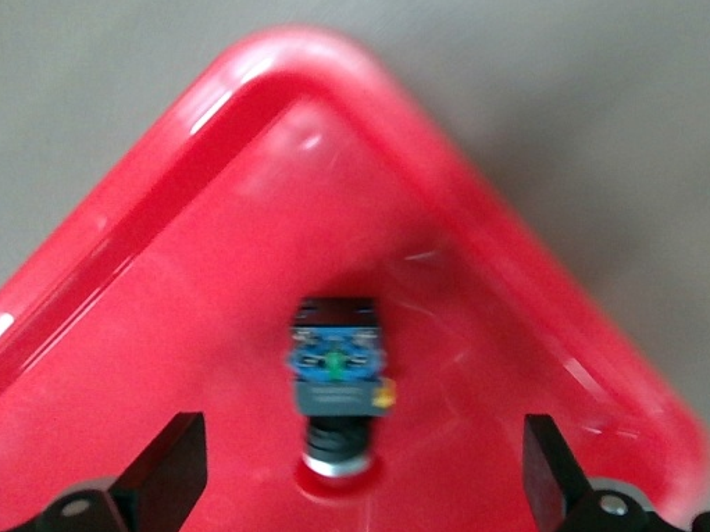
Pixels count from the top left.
(1) Where's the red tray located at (161, 343) relative to you, gripper frame, all three ways, in cm? Answer in JSON. Count right and down and forward as positive.
Solution: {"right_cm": -9.1, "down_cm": -0.5, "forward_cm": 6.3}
(2) In order to align with the button located at (336, 381), should the arm translate left or right? Answer in JSON.
Solution: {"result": "left"}
(3) What depth does the camera see the button located at (336, 381) at, in cm? Answer in JSON.
Solution: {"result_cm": 20.2}
